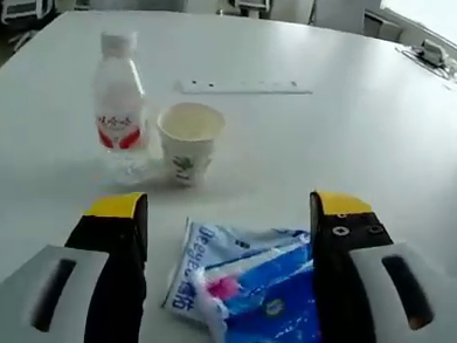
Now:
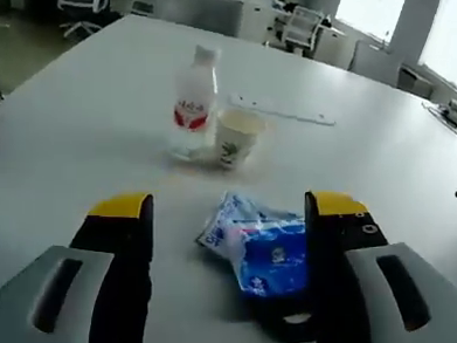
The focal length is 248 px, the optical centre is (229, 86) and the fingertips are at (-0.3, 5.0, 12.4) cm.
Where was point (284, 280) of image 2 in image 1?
[290, 339]
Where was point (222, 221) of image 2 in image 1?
[191, 273]
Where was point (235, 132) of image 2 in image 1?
[184, 143]
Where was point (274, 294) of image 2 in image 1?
out of view
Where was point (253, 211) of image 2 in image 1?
[230, 243]
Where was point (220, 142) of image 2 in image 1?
[169, 155]
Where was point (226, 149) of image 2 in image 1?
[178, 164]
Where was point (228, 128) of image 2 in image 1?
[174, 138]
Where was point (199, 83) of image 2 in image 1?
[117, 86]
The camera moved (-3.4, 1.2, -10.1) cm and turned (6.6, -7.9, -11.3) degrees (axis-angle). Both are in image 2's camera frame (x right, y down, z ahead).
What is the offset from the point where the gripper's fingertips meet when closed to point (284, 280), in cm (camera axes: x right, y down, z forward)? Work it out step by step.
Same point in image 1: (290, 339)
Lens distortion: too large to triangulate
Depth: about 17.6 cm
Right of the camera: about 5.2 cm
Down from the camera: about 18.3 cm
Offset = (right, down, depth) - fingertips = (5.2, 18.3, 17.6) - (-0.3, 5.0, 12.4) = (5.5, 13.3, 5.2) cm
Is that point where the fingertips would close? no
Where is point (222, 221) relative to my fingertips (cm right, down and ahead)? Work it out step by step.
Same point in image 1: (191, 273)
Lens distortion: too large to triangulate
Depth: about 24.9 cm
Right of the camera: about -0.7 cm
Down from the camera: about 15.3 cm
Offset = (right, down, depth) - fingertips = (-0.7, 15.3, 24.9) - (-0.3, 5.0, 12.4) = (-0.4, 10.3, 12.5) cm
Is that point where the fingertips would close? no
